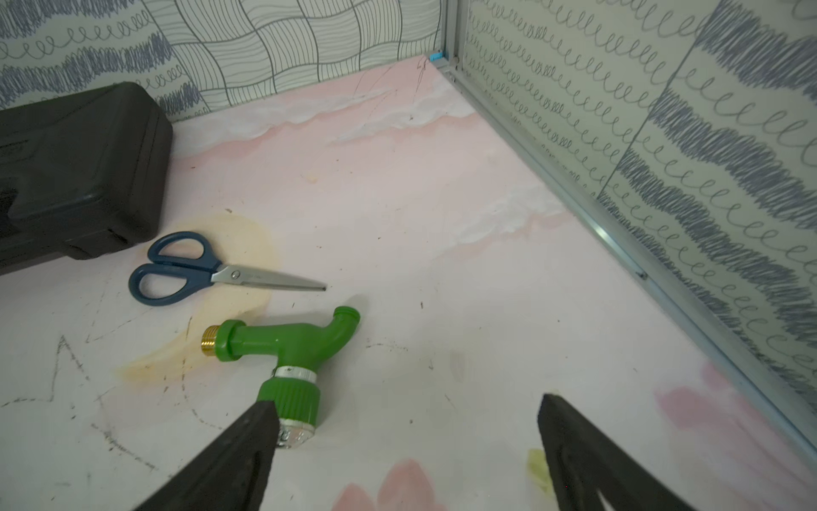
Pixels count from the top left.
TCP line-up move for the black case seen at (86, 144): Left 29.4 centimetres / up 5.3 centimetres.
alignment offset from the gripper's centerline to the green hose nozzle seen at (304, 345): Left 6.8 centimetres / down 5.0 centimetres.
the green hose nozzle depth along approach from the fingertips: 8.3 centimetres.
